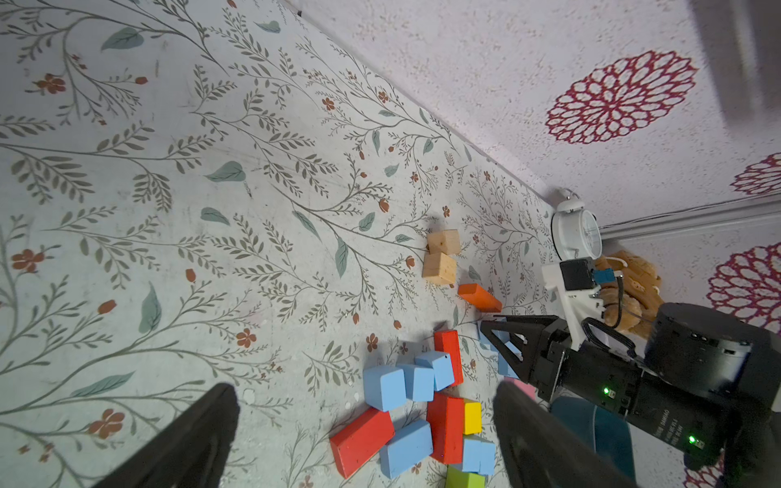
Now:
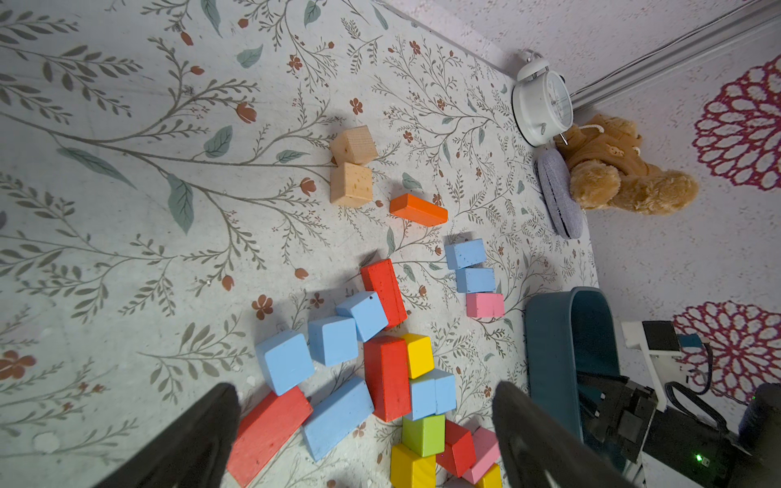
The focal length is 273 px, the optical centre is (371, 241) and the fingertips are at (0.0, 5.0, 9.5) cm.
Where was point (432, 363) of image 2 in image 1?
[479, 427]
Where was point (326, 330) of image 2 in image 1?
[416, 372]
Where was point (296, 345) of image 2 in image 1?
[398, 377]
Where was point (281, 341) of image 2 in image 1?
[387, 371]
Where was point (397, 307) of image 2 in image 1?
[458, 371]
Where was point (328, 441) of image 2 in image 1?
[398, 466]
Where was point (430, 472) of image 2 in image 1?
out of view
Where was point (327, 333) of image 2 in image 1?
[416, 375]
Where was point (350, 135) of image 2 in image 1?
[446, 234]
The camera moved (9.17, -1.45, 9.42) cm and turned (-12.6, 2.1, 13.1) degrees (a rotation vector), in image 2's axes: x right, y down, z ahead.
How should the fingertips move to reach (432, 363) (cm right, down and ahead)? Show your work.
Match in image 1: (479, 427)
Lens distortion: small
Without the rotation = (479, 427) rotated by (12.6, -2.1, -13.1) degrees = (486, 324)
Parallax in x = 486 - 432 = 54 px
Pixels from centre = 486 - 371 = 115 px
Depth = (focal length × move right - pixels from centre × move ahead) / parallax = (273 × 9.17 - 115 × 9.42) / 54 = (2503.41 - 1083.3) / 54 = 1420.11 / 54 = 26.3 cm
Right of the camera ≈ 5.9 cm
Down from the camera ≈ 11.0 cm
Offset = (right, down, depth) - fingertips = (5.9, 11.0, 26.3) - (0.0, 5.0, 9.5) = (5.9, 6.0, 16.8) cm
Would the fingertips close on that exact spot? no
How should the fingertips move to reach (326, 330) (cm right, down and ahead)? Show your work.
Match in image 1: (416, 372)
Lens distortion: small
Without the rotation = (416, 372) rotated by (12.6, -2.1, -13.1) degrees = (423, 293)
Parallax in x = 423 - 326 = 97 px
Pixels from centre = 423 - 371 = 52 px
Depth = (focal length × move right - pixels from centre × move ahead) / parallax = (273 × 9.17 - 52 × 9.42) / 97 = (2503.41 - 489.84) / 97 = 2013.57 / 97 = 20.8 cm
Right of the camera ≈ -3.4 cm
Down from the camera ≈ 6.3 cm
Offset = (right, down, depth) - fingertips = (-3.4, 6.3, 20.8) - (0.0, 5.0, 9.5) = (-3.4, 1.3, 11.3) cm
Would the fingertips close on that exact spot? no
